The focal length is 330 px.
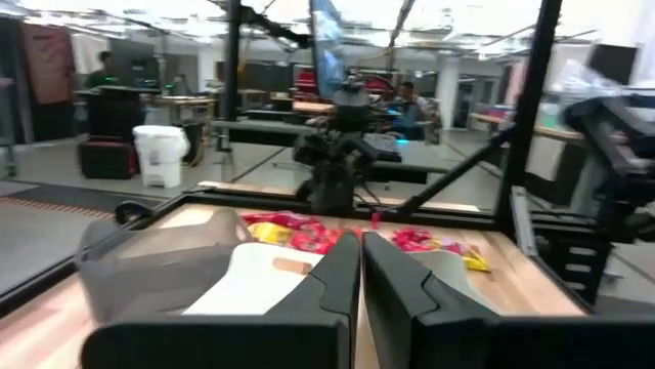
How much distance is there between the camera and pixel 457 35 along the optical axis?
418.1cm

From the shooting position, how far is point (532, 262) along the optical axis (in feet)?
1.977

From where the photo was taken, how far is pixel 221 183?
906 mm

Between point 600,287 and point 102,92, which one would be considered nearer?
point 600,287

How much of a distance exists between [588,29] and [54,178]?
5760 mm

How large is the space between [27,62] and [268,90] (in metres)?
2.919

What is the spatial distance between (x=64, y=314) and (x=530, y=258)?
725 mm

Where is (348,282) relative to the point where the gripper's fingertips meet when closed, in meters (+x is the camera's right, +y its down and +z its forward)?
(-0.006, 0.001, -0.039)

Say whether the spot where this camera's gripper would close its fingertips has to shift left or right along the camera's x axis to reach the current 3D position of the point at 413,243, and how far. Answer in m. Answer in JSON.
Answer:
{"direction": "right", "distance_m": 0.144}

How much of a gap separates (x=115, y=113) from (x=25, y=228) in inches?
70.70

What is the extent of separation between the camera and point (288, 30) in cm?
125.1

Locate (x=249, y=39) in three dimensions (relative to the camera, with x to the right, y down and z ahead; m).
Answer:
(-0.283, -0.516, 1.151)

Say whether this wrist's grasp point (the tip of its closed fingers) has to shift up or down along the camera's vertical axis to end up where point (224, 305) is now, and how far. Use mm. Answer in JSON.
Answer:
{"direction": "down", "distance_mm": 119}

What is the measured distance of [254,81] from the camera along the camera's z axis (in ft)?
14.323

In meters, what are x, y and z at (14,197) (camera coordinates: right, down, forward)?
(-2.905, 0.090, 3.021)

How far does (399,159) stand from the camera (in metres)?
1.111

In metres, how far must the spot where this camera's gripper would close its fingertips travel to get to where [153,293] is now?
0.369

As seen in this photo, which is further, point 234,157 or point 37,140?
point 37,140

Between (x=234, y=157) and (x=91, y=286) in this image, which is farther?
(x=234, y=157)

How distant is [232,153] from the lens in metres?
1.221

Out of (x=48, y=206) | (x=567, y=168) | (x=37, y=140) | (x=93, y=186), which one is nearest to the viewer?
(x=48, y=206)

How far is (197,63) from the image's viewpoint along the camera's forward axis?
4719 mm

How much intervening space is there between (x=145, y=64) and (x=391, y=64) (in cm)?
326.4

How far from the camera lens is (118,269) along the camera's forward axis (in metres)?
0.360

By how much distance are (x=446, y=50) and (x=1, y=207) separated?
16.233ft

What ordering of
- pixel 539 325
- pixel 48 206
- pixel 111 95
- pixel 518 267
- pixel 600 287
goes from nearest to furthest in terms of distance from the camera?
1. pixel 539 325
2. pixel 518 267
3. pixel 600 287
4. pixel 48 206
5. pixel 111 95

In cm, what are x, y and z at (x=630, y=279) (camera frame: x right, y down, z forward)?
(219.9, 67.1, 240.2)
